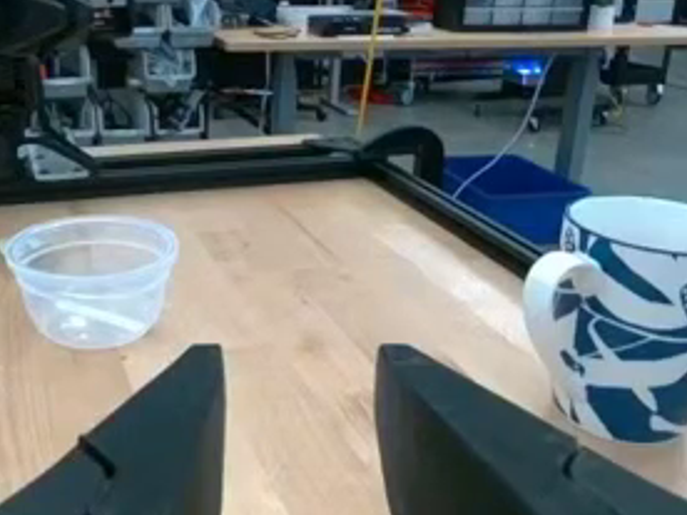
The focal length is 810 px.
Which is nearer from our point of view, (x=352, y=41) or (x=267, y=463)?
(x=267, y=463)

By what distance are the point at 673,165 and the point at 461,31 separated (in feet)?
6.043

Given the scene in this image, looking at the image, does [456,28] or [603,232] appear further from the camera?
[456,28]

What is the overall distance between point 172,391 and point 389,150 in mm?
748

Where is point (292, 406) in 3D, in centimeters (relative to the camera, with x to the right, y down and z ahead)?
(-2.9, 7.9, 43.0)

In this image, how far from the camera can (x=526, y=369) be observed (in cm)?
49.2

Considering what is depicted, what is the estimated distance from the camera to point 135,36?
201.7 cm

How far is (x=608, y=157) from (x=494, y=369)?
368.5 centimetres

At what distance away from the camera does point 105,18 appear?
2.005 m

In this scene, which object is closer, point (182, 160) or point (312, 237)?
point (312, 237)

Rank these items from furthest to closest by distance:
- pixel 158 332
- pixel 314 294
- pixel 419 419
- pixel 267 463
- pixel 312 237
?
pixel 312 237 → pixel 314 294 → pixel 158 332 → pixel 267 463 → pixel 419 419

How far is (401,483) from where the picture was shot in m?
0.096

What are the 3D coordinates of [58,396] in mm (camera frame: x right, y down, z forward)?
(-152, 75, 414)

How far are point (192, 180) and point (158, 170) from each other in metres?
0.034

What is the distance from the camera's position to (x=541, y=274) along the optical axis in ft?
1.292

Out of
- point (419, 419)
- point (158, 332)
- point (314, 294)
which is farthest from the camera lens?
point (314, 294)

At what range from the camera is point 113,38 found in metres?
2.017

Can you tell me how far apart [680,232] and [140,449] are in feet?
1.264

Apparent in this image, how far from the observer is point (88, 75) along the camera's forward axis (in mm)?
2070

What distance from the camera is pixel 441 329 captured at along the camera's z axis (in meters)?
0.531

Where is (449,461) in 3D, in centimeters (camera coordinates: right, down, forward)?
(1.0, 2.0, 8.3)

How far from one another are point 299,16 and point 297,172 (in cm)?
168.7

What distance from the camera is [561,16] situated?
252.2 cm
